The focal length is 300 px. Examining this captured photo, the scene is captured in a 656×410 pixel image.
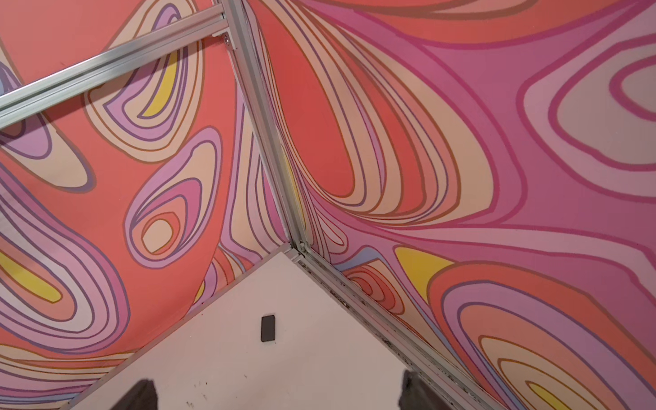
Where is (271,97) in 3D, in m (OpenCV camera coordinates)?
(-0.103, -0.175, 0.527)

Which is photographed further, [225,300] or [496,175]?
[225,300]

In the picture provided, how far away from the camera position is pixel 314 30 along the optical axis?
0.36 meters

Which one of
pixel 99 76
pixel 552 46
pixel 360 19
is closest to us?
pixel 552 46

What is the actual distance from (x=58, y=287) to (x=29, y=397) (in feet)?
0.73

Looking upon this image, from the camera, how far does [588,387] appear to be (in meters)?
0.33

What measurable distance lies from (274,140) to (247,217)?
17.0 cm

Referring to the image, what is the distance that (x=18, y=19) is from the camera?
1.055ft

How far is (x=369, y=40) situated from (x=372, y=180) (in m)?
0.16

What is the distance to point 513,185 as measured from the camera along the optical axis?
0.914 ft

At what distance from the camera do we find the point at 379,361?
1.553ft

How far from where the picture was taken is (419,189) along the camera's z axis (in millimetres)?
359

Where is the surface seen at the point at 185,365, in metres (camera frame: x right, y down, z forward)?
(-0.263, 0.279, 0.505)

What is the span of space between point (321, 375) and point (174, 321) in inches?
13.67

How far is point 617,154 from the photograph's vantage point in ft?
0.72

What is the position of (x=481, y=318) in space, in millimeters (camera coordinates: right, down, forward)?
(177, 128, 391)

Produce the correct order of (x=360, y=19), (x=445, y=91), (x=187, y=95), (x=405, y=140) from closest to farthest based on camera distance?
(x=445, y=91)
(x=360, y=19)
(x=405, y=140)
(x=187, y=95)

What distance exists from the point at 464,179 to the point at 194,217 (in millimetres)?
463

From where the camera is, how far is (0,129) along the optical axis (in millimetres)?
335

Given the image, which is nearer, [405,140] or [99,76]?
[405,140]

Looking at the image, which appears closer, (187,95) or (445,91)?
(445,91)

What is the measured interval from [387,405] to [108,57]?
1.931ft

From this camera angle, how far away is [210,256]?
2.002 ft
